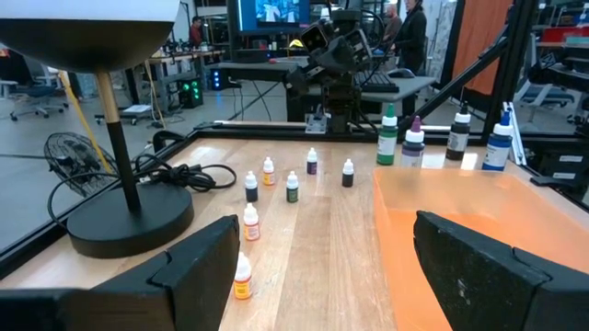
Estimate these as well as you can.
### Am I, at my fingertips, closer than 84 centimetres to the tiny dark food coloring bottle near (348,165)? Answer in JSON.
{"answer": true}

